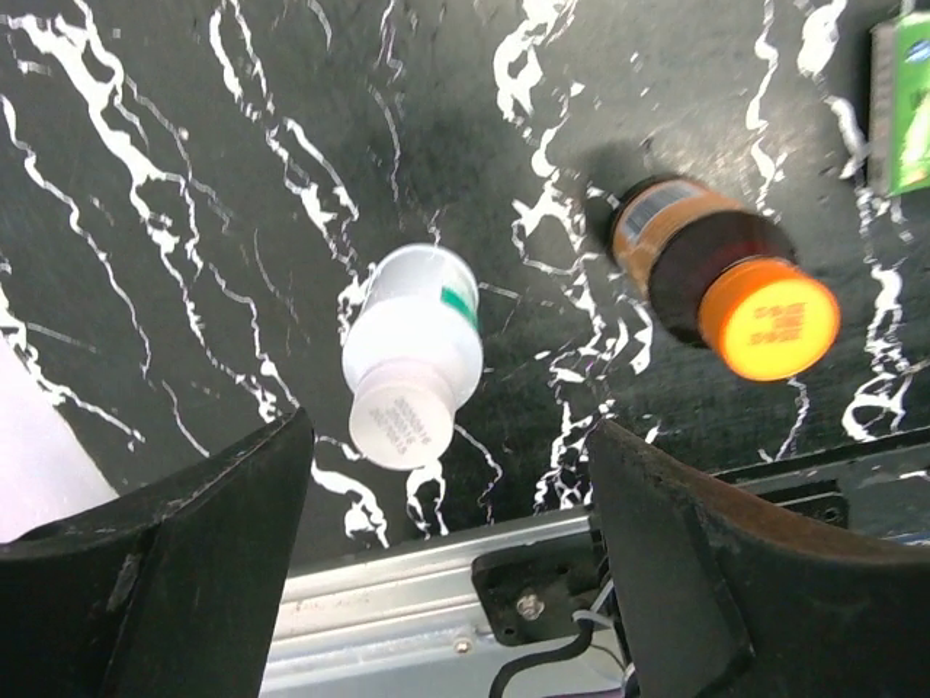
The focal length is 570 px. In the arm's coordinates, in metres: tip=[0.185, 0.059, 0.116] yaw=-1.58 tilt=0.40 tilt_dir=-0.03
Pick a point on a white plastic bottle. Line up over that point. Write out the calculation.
White plastic bottle: pixel (411, 352)
Where the gripper would land: (447, 415)
Offset right in the picture ≈ -0.010 m
Offset up in the picture ≈ 0.010 m
Picture right, in the arm's axes = (cos(yaw), sin(yaw)) = (cos(-1.58), sin(-1.58)) = (-0.009, -1.000)
Picture up, in the arm's axes = (-sin(yaw), cos(yaw)) = (1.000, -0.009)
Move = offset right * picture right + offset up * picture up = -0.010 * (-0.009, -1.000) + 0.010 * (1.000, -0.009) = (0.010, 0.010) m
New position = tip + move = (0.185, 0.059) + (0.010, 0.010) = (0.195, 0.069) m
Distance to move = sqrt(0.010^2 + 0.010^2) = 0.014 m
Lined up to begin with (within 0.02 m)? 0.014 < 0.02, so yes
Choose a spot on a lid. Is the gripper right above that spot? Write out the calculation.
Lid: pixel (766, 316)
Where the gripper would land: (447, 415)
Offset right in the picture ≈ 0.080 m
Offset up in the picture ≈ 0.030 m
Picture right, in the arm's axes = (cos(yaw), sin(yaw)) = (cos(-1.58), sin(-1.58)) = (-0.009, -1.000)
Picture up, in the arm's axes = (-sin(yaw), cos(yaw)) = (1.000, -0.009)
Move = offset right * picture right + offset up * picture up = 0.080 * (-0.009, -1.000) + 0.030 * (1.000, -0.009) = (0.029, -0.080) m
New position = tip + move = (0.185, 0.059) + (0.029, -0.080) = (0.214, -0.021) m
Distance to move = sqrt(0.029^2 + (-0.080)^2) = 0.085 m
Lined up (within 0.02 m)? 0.085 >= 0.02, so no
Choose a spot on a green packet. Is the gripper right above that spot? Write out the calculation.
Green packet: pixel (898, 117)
Where the gripper would land: (447, 415)
Offset right in the picture ≈ 0.154 m
Offset up in the picture ≈ 0.070 m
Picture right, in the arm's axes = (cos(yaw), sin(yaw)) = (cos(-1.58), sin(-1.58)) = (-0.009, -1.000)
Picture up, in the arm's axes = (-sin(yaw), cos(yaw)) = (1.000, -0.009)
Move = offset right * picture right + offset up * picture up = 0.154 * (-0.009, -1.000) + 0.070 * (1.000, -0.009) = (0.069, -0.155) m
New position = tip + move = (0.185, 0.059) + (0.069, -0.155) = (0.254, -0.096) m
Distance to move = sqrt(0.069^2 + (-0.155)^2) = 0.170 m
Lined up (within 0.02 m)? 0.170 >= 0.02, so no
